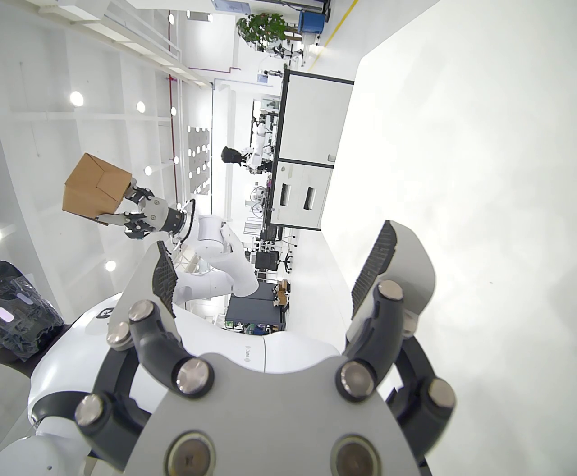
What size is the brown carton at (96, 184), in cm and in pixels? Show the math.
Actual size ≈ 10.6 cm
Edges: (82, 215), (107, 162)
Size in the image = √((107 − 82)² + (215 − 162)²) = 59 px
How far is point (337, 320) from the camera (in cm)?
226.9
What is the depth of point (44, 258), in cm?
328.9
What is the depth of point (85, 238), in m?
4.003
